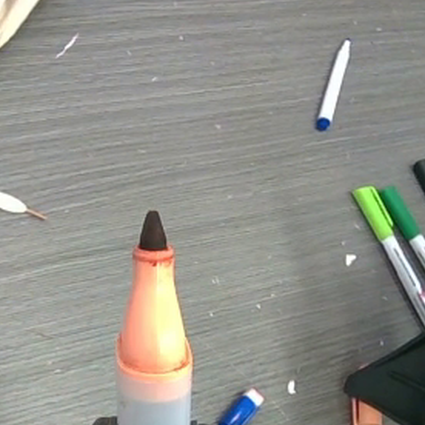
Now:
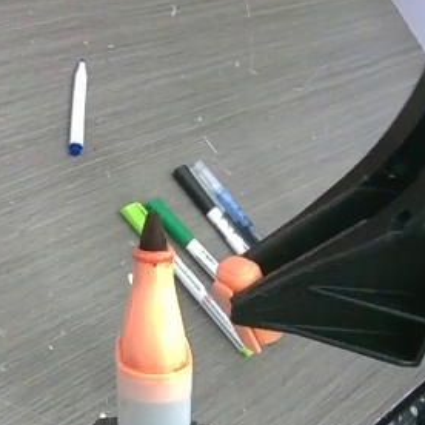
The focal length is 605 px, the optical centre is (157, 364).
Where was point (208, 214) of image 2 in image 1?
out of view
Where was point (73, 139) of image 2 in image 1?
[322, 114]
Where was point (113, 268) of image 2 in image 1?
[332, 245]
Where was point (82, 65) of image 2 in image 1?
[346, 44]
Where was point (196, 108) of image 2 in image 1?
out of view
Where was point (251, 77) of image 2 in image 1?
out of view
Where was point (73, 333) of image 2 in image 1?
[282, 298]
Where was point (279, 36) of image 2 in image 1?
out of view
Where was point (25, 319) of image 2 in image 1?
[241, 274]
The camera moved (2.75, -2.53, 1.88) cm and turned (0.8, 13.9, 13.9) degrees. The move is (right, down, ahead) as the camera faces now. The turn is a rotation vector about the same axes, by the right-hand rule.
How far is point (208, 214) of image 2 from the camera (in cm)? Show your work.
Same point in image 1: out of view, so can't triangulate
Depth: about 46.9 cm
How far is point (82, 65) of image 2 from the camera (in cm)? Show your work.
Same point in image 1: (346, 44)
Lens distortion: too large to triangulate
Depth: about 46.1 cm
